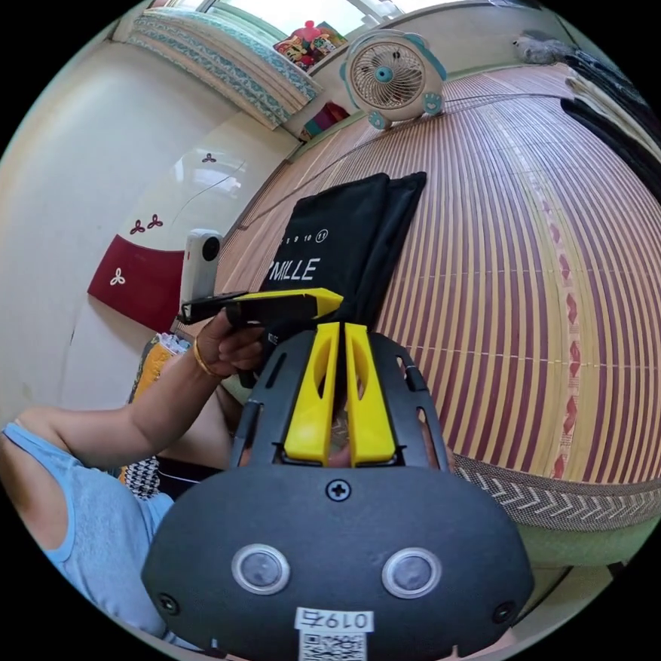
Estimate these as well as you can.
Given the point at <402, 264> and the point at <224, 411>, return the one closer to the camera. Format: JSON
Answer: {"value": "point at <402, 264>"}
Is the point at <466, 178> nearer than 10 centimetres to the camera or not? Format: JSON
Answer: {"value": false}
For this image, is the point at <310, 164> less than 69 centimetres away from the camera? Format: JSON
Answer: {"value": false}
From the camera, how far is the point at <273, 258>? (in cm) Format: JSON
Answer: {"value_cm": 49.5}
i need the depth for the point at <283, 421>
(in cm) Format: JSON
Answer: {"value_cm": 6.8}
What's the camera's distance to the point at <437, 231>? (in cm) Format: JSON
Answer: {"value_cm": 23.1}
